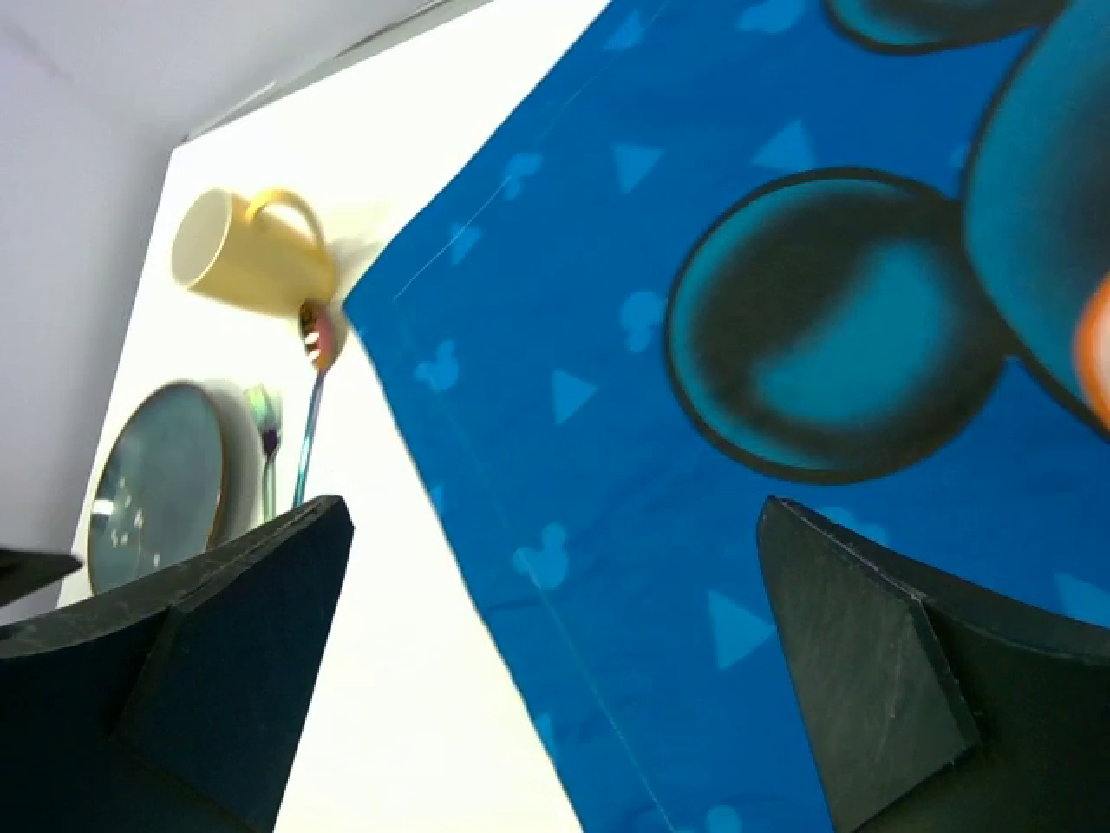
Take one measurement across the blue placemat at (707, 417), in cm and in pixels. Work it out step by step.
Actual size ≈ 33.0 cm
Opposite edges: (420, 467), (1037, 360)
Size in the image = √((1037 − 420)² + (467 − 360)²) = 626 px
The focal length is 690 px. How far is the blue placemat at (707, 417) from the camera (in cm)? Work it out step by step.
Depth = focal length × actual size ÷ size in the image = 690 × 33.0 ÷ 626 = 36.4 cm
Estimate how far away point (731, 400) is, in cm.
33.4
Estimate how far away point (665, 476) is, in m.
0.34
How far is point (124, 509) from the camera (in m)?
0.63
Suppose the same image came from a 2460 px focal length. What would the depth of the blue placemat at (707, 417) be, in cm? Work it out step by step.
Depth = focal length × actual size ÷ size in the image = 2460 × 33.0 ÷ 626 = 129.7 cm
